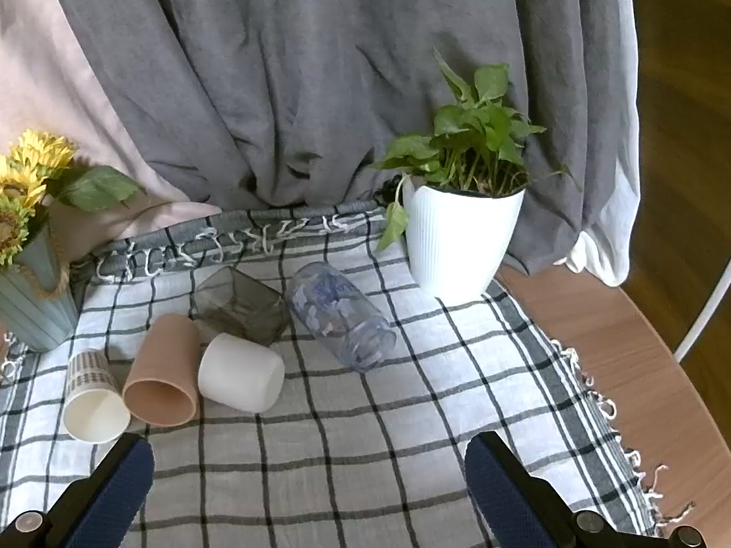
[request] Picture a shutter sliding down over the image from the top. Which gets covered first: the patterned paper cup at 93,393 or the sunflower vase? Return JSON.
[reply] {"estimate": "the sunflower vase"}
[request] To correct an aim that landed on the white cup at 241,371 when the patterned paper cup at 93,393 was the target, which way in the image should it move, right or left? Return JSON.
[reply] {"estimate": "left"}
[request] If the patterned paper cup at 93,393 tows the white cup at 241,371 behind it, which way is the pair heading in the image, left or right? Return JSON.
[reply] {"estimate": "left"}
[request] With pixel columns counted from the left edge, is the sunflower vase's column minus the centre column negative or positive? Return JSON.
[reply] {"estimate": "negative"}
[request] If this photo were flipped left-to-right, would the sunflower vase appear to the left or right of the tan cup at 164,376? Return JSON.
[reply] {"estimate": "right"}
